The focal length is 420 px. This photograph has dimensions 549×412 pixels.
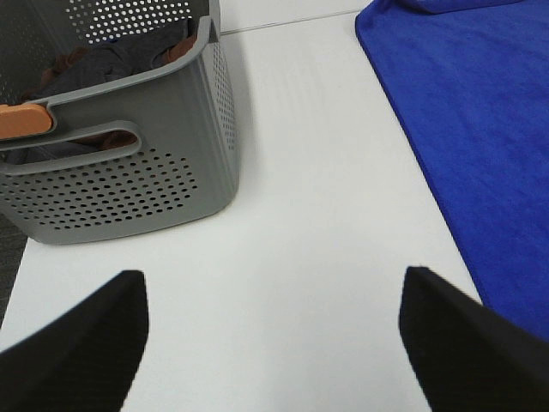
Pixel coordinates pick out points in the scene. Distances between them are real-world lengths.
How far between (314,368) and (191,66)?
25.7 cm

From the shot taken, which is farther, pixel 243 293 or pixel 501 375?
pixel 243 293

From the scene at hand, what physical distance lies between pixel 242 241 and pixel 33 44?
1.295 feet

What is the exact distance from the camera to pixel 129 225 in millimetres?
429

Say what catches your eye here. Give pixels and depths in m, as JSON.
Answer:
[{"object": "grey perforated basket", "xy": [129, 164], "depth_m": 0.365}]

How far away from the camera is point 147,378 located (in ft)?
1.168

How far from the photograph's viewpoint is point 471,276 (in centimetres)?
38.0

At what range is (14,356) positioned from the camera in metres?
0.075

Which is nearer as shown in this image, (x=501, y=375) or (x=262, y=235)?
(x=501, y=375)

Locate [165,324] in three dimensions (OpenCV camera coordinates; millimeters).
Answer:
(-97, 124, 384)

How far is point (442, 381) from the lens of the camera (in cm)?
9.8

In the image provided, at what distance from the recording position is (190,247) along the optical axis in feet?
1.424

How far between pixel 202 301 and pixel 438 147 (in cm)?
30.7

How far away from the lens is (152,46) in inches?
23.48

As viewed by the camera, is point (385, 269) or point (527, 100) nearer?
point (385, 269)

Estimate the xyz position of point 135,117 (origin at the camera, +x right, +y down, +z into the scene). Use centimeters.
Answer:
(-10.6, -5.4, 32.8)

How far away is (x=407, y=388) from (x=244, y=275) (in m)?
0.168

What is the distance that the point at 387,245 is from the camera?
0.409 metres
